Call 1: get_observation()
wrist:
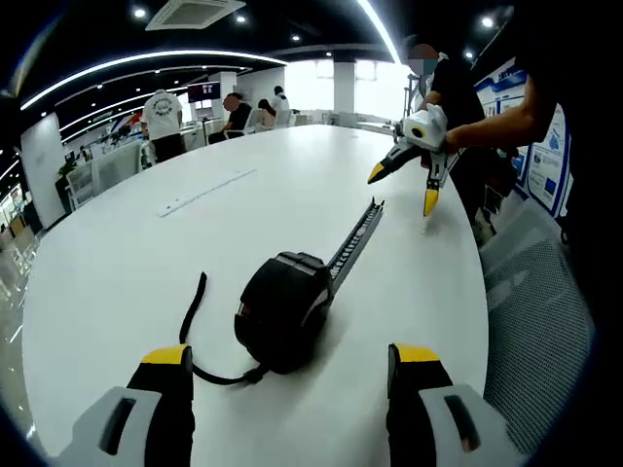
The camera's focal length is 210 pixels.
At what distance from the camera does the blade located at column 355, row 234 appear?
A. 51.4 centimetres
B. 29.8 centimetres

B

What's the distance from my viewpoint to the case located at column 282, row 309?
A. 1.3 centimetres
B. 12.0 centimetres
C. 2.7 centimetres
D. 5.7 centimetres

B

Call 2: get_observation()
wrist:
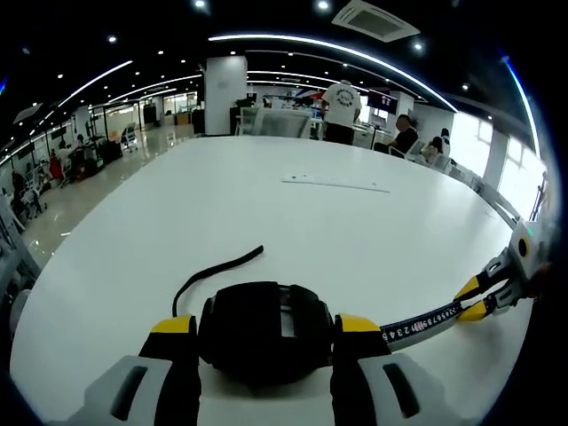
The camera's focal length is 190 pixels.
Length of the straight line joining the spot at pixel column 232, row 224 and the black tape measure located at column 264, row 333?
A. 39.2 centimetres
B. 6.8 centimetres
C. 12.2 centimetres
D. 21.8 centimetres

D

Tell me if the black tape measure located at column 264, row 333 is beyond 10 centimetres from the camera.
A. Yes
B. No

B

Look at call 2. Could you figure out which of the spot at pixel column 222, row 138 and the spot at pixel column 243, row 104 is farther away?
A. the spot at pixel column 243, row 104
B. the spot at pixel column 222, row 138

A

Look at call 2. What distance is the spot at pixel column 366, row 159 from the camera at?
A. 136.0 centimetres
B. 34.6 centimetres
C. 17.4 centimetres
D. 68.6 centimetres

D

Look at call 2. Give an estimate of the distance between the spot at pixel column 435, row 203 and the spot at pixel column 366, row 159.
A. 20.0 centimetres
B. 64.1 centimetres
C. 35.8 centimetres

C

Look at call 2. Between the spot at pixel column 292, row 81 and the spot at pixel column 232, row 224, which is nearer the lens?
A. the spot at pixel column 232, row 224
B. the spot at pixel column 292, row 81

A

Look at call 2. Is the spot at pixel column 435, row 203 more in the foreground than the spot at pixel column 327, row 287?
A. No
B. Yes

A

